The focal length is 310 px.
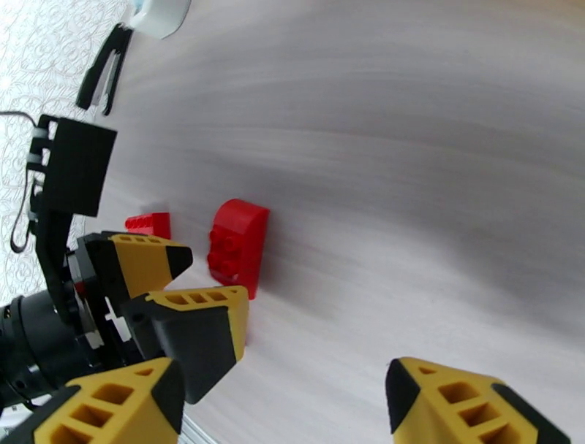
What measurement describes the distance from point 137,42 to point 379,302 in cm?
44.0

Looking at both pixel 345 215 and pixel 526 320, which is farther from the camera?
pixel 345 215

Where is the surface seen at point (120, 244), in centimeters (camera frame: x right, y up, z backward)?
(-11.4, -1.3, -18.3)

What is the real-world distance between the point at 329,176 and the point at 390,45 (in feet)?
0.272

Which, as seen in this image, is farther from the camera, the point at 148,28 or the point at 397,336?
the point at 148,28

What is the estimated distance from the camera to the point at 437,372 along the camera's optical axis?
0.074 m

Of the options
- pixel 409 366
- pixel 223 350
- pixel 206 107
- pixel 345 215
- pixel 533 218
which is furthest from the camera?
pixel 206 107

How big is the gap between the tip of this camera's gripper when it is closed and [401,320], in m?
0.078

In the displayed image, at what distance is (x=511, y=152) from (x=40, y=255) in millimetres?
231

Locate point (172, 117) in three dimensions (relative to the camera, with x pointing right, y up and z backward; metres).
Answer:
(-0.112, 0.101, -0.265)

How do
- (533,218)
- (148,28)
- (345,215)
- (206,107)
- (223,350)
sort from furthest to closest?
(148,28) > (206,107) > (345,215) > (223,350) > (533,218)

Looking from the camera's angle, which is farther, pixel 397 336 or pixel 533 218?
pixel 397 336

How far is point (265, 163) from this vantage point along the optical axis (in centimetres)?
19.5

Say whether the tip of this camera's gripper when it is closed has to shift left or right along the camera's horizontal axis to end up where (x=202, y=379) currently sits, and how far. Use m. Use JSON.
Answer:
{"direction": "left", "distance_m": 0.046}

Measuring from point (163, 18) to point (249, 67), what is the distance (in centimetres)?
15.5

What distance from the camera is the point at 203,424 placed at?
10.62 inches

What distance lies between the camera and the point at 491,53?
0.345ft

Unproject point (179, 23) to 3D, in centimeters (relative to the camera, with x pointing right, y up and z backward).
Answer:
(-12.1, 21.9, -26.1)

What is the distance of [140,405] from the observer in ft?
0.194

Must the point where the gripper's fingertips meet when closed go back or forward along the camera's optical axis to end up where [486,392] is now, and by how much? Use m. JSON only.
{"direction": "back", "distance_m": 0.032}

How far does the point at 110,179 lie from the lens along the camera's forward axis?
0.373m

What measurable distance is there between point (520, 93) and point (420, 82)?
5.4 centimetres

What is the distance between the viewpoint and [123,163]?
0.339 meters

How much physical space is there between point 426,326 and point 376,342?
30 mm

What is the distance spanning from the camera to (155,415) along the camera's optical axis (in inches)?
2.56

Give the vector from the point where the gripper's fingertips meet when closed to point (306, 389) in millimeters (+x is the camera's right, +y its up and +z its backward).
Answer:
(8, -61, -94)

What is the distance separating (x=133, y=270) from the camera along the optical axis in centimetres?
19.3
